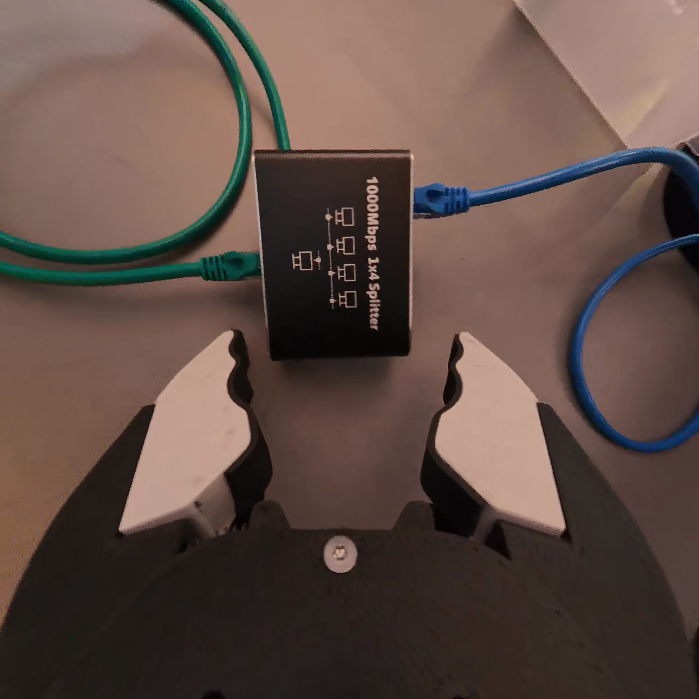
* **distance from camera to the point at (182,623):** 4.3 cm.
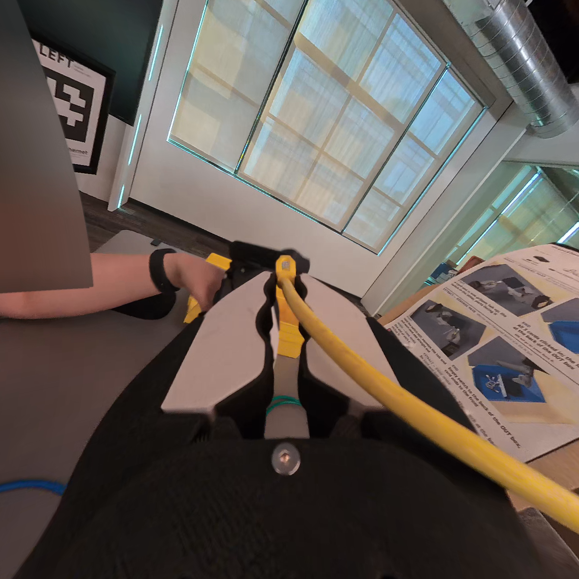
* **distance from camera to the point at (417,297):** 52.4 cm.
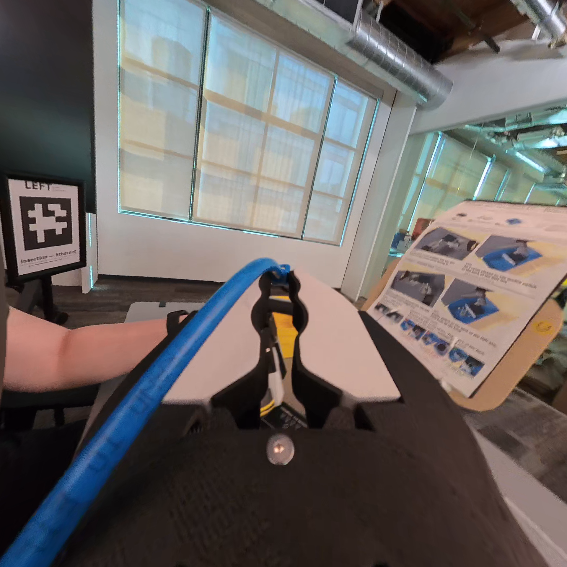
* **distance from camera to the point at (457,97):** 268.0 cm.
